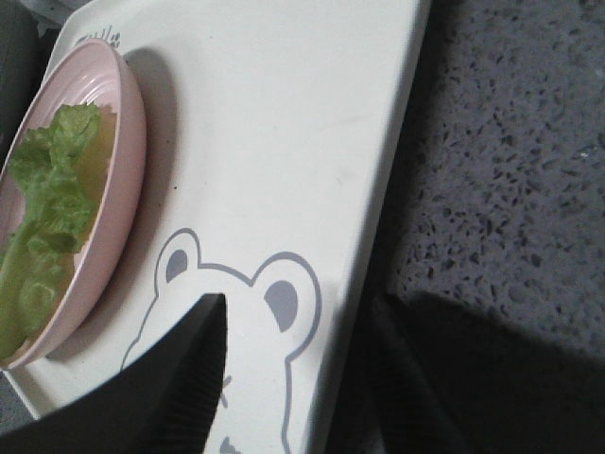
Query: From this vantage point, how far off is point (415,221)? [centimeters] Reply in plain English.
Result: The range from the camera to point (415,221) is 13.5 centimeters.
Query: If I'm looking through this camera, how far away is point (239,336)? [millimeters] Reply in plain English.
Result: The estimated depth of point (239,336) from the camera is 165 millimeters.
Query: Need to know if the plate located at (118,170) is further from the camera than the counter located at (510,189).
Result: yes
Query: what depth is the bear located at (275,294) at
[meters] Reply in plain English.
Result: Seen from the camera, the bear located at (275,294) lies at a depth of 0.157 meters.
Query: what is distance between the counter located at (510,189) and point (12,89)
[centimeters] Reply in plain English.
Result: The counter located at (510,189) and point (12,89) sit about 46.3 centimeters from each other.
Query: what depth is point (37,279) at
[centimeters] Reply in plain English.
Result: From where the picture was taken, point (37,279) is about 25.9 centimeters away.
